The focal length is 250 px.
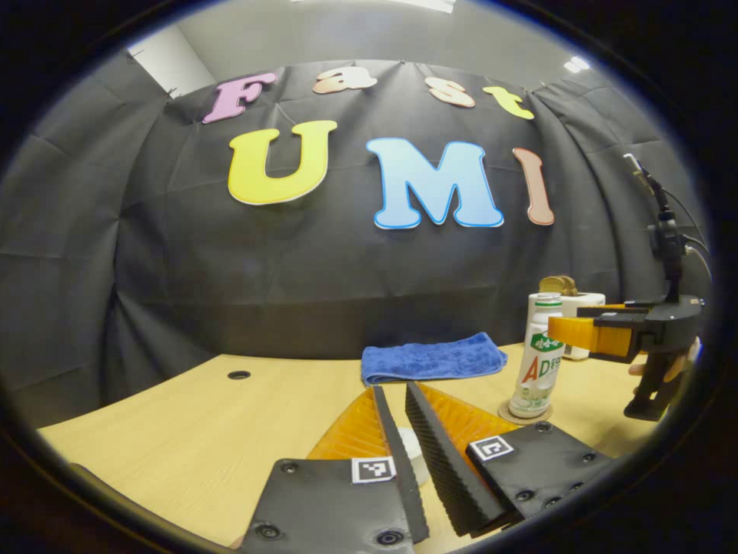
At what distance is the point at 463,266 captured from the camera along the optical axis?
63.0 centimetres

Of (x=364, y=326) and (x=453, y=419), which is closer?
(x=453, y=419)

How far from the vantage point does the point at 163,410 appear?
241mm

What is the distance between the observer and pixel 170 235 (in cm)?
56.4

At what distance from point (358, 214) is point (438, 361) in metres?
0.46

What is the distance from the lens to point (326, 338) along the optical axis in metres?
0.63

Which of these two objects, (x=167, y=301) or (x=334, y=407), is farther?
(x=167, y=301)

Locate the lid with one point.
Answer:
(417, 453)

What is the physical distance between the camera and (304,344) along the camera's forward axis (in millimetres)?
622

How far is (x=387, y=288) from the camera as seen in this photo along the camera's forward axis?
24.71 inches

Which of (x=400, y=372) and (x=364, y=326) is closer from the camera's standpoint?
(x=400, y=372)

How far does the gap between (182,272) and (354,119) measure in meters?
0.79

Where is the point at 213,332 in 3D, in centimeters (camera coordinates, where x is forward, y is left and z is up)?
(59.6, 45.7, -18.7)

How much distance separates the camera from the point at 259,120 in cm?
65.8

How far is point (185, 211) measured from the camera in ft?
1.89

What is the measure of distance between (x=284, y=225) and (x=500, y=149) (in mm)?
773

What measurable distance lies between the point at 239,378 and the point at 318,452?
51.9 cm

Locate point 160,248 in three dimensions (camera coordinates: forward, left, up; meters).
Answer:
(0.558, 0.657, 0.110)
